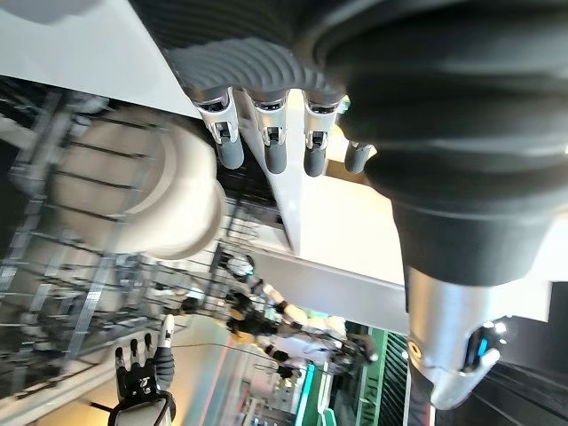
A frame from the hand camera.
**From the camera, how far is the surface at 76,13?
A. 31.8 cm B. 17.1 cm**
B

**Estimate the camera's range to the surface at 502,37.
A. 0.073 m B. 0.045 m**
B

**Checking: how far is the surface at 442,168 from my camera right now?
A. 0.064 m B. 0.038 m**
A

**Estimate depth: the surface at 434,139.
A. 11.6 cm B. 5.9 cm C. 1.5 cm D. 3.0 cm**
B

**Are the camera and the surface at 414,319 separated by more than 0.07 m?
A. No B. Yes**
B

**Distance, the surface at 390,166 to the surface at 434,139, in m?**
0.013 m

